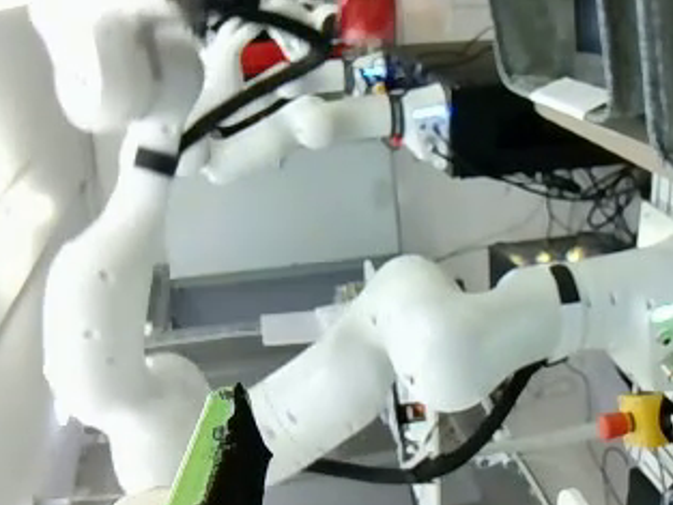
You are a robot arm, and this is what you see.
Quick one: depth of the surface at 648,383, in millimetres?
911 millimetres.

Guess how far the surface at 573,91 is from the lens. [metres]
0.717 metres.

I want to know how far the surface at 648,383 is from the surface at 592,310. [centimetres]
14.5 centimetres.

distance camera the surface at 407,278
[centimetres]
84.7 centimetres.

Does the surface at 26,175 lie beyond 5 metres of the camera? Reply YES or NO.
NO.

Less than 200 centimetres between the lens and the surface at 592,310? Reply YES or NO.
YES.

